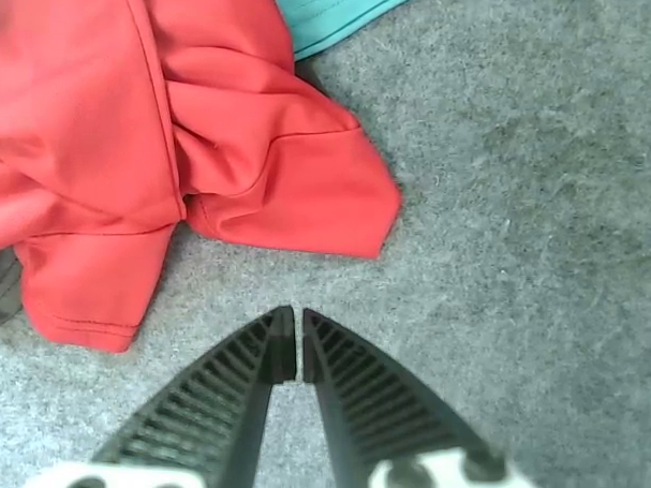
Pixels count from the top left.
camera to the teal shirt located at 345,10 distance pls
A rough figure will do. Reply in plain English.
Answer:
It's roughly 24 centimeters from the lens.
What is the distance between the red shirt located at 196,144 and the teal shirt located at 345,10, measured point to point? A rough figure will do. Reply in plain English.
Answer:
Estimated: 10 centimeters.
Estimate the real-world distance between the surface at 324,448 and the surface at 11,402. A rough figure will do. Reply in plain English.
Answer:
About 18 centimeters apart.
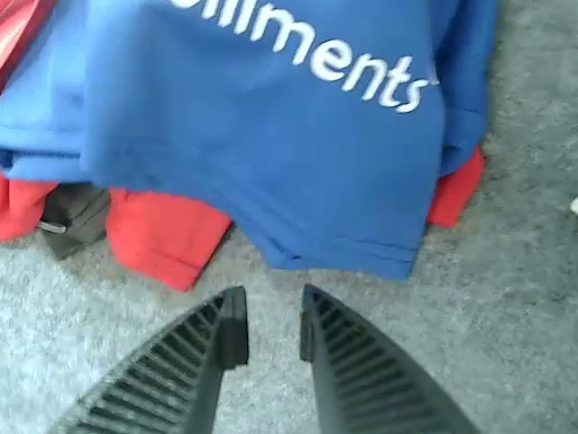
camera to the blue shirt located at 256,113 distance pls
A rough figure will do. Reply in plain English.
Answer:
It's roughly 20 centimeters from the lens.
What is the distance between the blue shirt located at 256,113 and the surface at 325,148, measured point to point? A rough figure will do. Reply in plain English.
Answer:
Estimated: 3 centimeters.
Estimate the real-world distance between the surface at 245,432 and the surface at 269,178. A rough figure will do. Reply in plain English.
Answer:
About 15 centimeters apart.
